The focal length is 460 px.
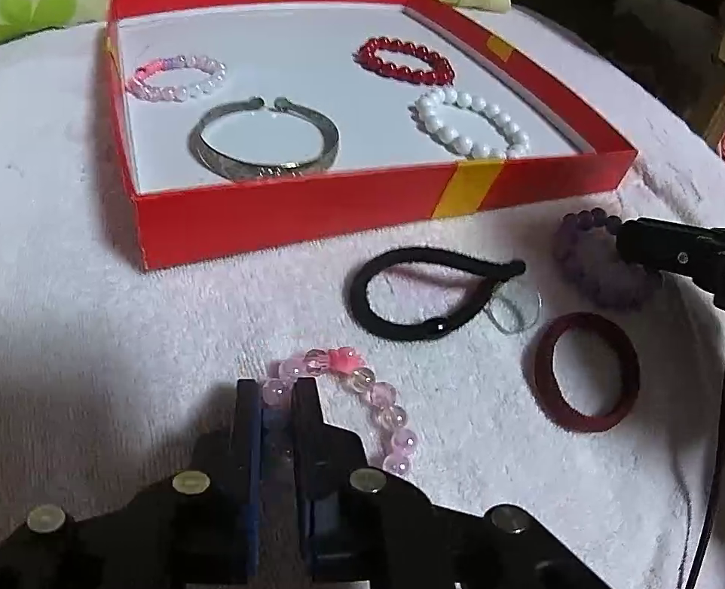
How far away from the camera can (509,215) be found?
0.200m

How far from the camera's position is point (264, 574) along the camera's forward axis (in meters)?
0.099

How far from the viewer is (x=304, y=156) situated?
0.620 ft

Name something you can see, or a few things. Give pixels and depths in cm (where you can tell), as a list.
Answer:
- black hair tie (420, 291)
- red box (344, 216): 16.2 cm
- silver cuff (264, 141): 19.2 cm
- pink bead bracelet (356, 398)
- dark red band (585, 371)
- pink-and-white bead bracelet (177, 77)

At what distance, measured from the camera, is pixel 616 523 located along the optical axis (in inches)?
4.86

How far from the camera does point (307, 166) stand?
0.179 m

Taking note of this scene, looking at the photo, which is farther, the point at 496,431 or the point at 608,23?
the point at 608,23

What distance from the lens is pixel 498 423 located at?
13.8 centimetres

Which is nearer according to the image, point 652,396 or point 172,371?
point 172,371

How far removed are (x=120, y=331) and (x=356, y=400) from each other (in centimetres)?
7.5

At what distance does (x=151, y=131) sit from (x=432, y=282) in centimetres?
14.0

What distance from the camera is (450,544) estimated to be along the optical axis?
0.074m

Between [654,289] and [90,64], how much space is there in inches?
13.78

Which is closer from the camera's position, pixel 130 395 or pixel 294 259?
pixel 130 395

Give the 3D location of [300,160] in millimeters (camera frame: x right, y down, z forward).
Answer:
(-25, -56, 186)

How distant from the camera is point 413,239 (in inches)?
6.98

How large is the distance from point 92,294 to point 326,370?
8.1 centimetres

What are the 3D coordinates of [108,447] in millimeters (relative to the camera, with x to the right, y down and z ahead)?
(-67, 43, 107)
